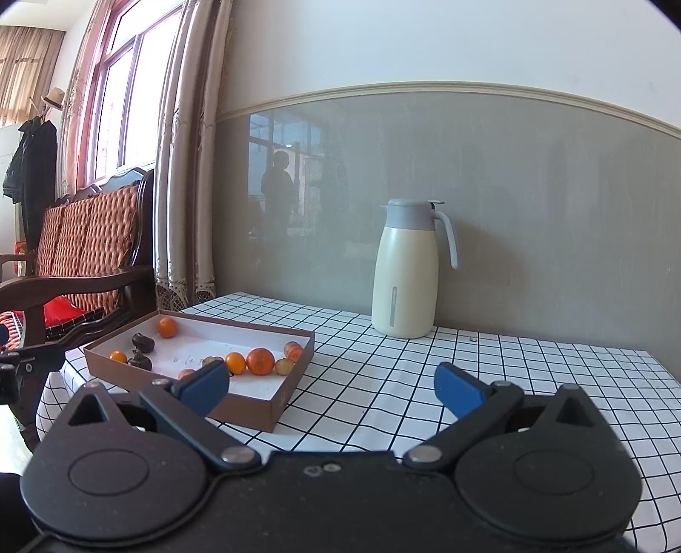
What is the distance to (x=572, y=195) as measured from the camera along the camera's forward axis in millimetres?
528

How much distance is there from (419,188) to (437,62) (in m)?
0.338

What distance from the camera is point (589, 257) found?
53.6cm

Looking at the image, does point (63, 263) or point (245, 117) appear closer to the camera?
point (245, 117)

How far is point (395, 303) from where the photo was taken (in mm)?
610

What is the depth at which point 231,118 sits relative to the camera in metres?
0.856

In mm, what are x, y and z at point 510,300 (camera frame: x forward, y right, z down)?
(634, 399, 24)

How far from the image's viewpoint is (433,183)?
0.663 m

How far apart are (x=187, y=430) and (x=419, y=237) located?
57.2cm

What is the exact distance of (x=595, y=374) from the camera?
1.406 feet

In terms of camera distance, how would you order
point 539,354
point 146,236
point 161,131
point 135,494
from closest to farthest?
point 135,494 < point 539,354 < point 161,131 < point 146,236

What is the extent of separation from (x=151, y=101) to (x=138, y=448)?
1.716 m

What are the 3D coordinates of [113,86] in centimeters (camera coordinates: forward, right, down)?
(137.7, -144.8, -133.5)

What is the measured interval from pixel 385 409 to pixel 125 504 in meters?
0.394

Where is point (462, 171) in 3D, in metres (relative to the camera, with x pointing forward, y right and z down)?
(0.630, 0.286, -0.262)

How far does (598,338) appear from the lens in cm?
54.9

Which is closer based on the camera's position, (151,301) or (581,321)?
(581,321)

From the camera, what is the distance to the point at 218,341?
56.1cm

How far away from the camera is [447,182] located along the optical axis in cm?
64.9

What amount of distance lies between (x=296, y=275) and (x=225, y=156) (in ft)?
1.462

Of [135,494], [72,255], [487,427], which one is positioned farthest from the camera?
[72,255]

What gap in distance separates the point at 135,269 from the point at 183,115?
500mm

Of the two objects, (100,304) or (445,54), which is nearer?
(445,54)
